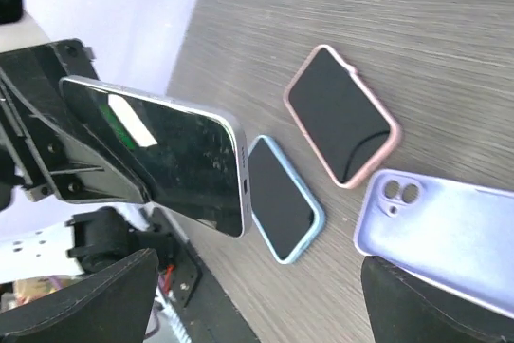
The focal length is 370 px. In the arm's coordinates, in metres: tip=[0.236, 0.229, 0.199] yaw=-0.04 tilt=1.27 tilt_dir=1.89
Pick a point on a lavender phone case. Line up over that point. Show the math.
Lavender phone case: at (489, 245)
Going straight down, the gripper lands at: (452, 282)
Gap right in the picture ~ 0.028 m
Gap up in the picture ~ 0.024 m
Picture right, in the arm's axes = (cos(yaw), sin(yaw)) = (cos(-0.04), sin(-0.04)) = (0.999, -0.040)
Picture up, in the arm's axes = (-sin(yaw), cos(yaw)) = (0.040, 0.999)
Move = gap right * picture right + gap up * picture up = 0.028 * (0.999, -0.040) + 0.024 * (0.040, 0.999) = (0.029, 0.023) m
New position = tip + move = (0.236, 0.229) + (0.029, 0.023) = (0.265, 0.252) m
Length of the move = sqrt(0.029**2 + 0.023**2) = 0.037 m
Lined up already (within 0.02 m)? 0.037 >= 0.02, so no
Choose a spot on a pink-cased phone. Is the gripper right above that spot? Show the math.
Pink-cased phone: at (391, 143)
Going straight down, the gripper lands at: (452, 282)
Gap right in the picture ~ -0.033 m
Gap up in the picture ~ 0.115 m
Picture right, in the arm's axes = (cos(yaw), sin(yaw)) = (cos(-0.04), sin(-0.04)) = (0.999, -0.040)
Picture up, in the arm's axes = (-sin(yaw), cos(yaw)) = (0.040, 0.999)
Move = gap right * picture right + gap up * picture up = -0.033 * (0.999, -0.040) + 0.115 * (0.040, 0.999) = (-0.028, 0.116) m
New position = tip + move = (0.236, 0.229) + (-0.028, 0.116) = (0.208, 0.345) m
Length of the move = sqrt((-0.028)**2 + 0.116**2) = 0.119 m
Lined up (within 0.02 m)? 0.119 >= 0.02, so no
